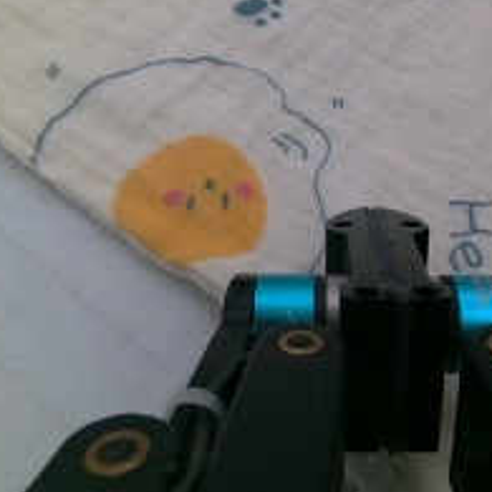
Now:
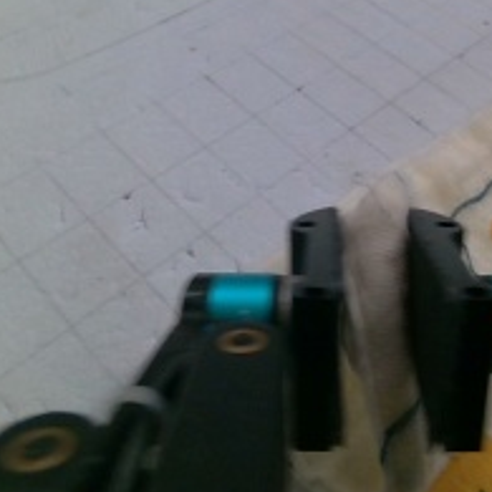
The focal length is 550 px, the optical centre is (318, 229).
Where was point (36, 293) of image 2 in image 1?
out of view
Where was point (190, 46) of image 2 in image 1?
out of view
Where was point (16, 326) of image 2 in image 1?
out of view
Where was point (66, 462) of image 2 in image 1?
on the gripper
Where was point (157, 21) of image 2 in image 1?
out of view
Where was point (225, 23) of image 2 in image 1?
out of view
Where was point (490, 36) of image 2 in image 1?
out of view
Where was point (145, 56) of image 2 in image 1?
out of view
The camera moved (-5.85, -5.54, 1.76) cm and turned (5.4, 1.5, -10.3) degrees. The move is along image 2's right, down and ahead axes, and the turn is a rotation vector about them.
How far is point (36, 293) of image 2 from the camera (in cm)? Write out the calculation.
Same point in image 1: out of view, so can't triangulate
Depth by eye ≈ 13.1 cm
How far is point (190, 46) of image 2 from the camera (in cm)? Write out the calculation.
Same point in image 1: out of view, so can't triangulate
Depth by eye ≈ 18.9 cm
